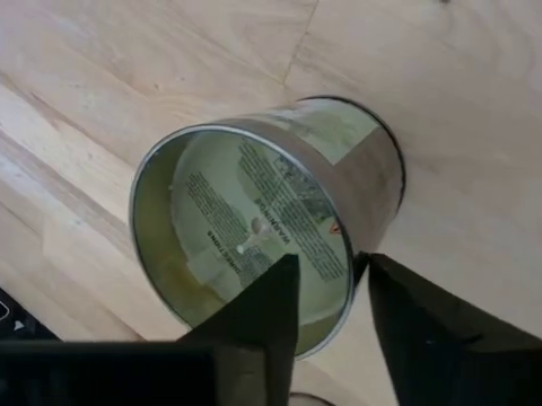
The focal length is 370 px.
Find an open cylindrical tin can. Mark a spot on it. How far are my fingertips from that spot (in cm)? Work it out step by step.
Where the fingertips would meet: pixel (332, 268), depth ≈ 10.9 cm
Open cylindrical tin can: pixel (273, 214), depth ≈ 11.8 cm
Ahead = object depth - fingertip depth = 11.8 - 10.9 = 0.9 cm
Right of the fingertips ≈ -1.8 cm
Down from the fingertips ≈ -1.6 cm
Straight-line distance = √(ahead² + right² + down²) = √(0.9² + (-1.8)² + (-1.6)²) = 2.6 cm
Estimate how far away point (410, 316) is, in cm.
7.5
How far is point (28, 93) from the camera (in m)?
0.250
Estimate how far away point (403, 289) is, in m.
0.079
